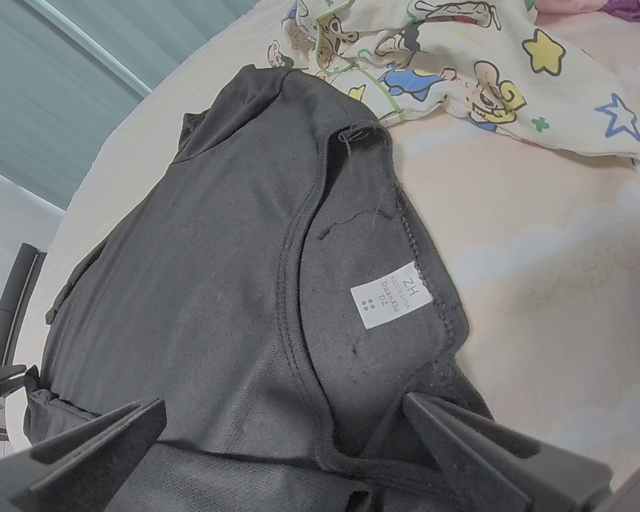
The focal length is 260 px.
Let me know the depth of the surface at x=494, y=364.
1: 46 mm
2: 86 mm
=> 2: 86 mm
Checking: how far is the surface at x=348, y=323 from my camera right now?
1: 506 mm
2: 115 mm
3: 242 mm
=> 2: 115 mm
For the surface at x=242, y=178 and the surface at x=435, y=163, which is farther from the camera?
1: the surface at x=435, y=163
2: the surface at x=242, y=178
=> 2: the surface at x=242, y=178
